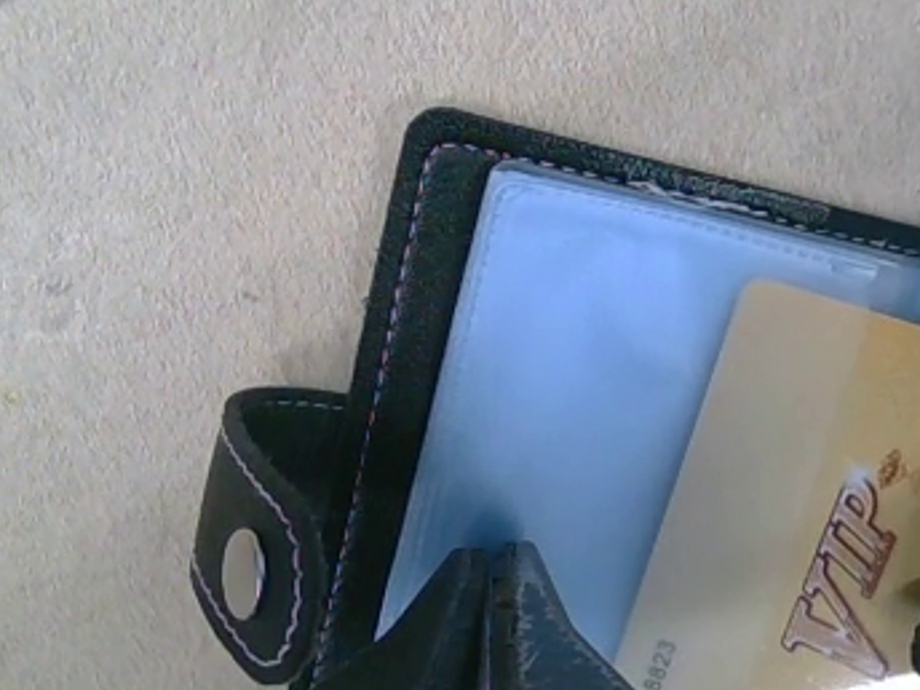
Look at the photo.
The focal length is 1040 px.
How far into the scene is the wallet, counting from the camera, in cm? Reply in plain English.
It's roughly 13.7 centimeters from the lens.
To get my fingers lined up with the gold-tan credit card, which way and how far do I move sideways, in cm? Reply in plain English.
Something like 5.3 centimeters to the right.
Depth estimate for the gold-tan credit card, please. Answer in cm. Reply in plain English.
Around 14.2 centimeters.
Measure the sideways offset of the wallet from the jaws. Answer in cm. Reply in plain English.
Just about 1.0 centimeters to the right.
